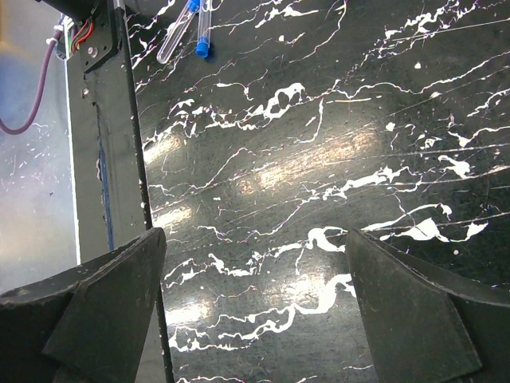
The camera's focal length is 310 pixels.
### From the wrist camera's view, which side of the blue-capped tube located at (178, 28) faces toward the gripper: left or right?
[A] right
[B] left
A

### Swinging the camera right or left would put the blue-capped tube closer to the centre of view. Which is it?
[A] right
[B] left
B

